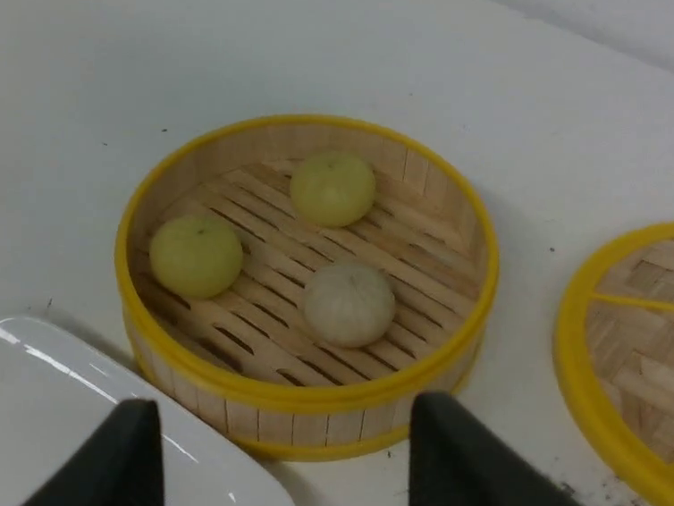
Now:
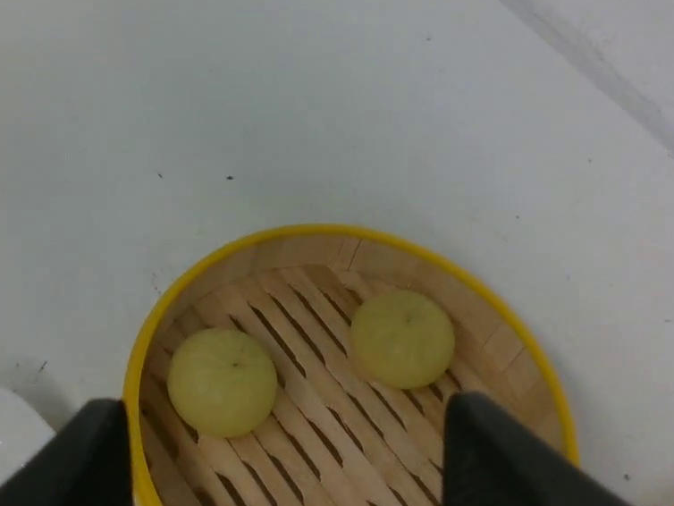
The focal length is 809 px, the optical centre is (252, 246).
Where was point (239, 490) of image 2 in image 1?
[232, 331]
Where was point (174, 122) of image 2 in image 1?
[106, 103]
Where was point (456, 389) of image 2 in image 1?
[390, 218]
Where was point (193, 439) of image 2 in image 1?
[186, 307]
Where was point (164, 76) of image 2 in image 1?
[88, 73]
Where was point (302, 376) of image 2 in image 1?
[262, 242]
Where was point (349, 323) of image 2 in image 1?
[288, 194]
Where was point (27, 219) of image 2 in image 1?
[4, 204]
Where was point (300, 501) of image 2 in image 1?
[285, 325]
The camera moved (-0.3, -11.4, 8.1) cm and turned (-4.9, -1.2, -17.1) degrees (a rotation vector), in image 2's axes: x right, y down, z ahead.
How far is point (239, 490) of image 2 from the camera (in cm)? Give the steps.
In image 1: (232, 331)
Lens distortion: small
Corrected for the turn = (232, 331) rotated by (4.9, 1.2, 17.1) degrees = (235, 255)
Shift in y = 255 - 490 = -235 px
Pixels from centre = 255 - 246 = 9 px
Depth = (focal length · move down - pixels from centre · move ahead) / shift = (809 · (-11.4) - 9 · 8.1) / (-235) = (-9222.6 - 72.9) / (-235) = -9295.5 / (-235) = 39.6 cm
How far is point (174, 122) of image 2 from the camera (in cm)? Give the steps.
In image 1: (106, 103)
Lens distortion: small
Corrected for the turn = (106, 103) rotated by (4.9, 1.2, 17.1) degrees = (180, -3)
Shift in y = -3 - 122 = -125 px
Pixels from centre = -3 - 246 = -249 px
Depth = (focal length · move down - pixels from centre · move ahead) / shift = (809 · (-11.4) - (-249) · 8.1) / (-125) = (-9222.6 - (-2016.9)) / (-125) = -7205.7 / (-125) = 57.6 cm
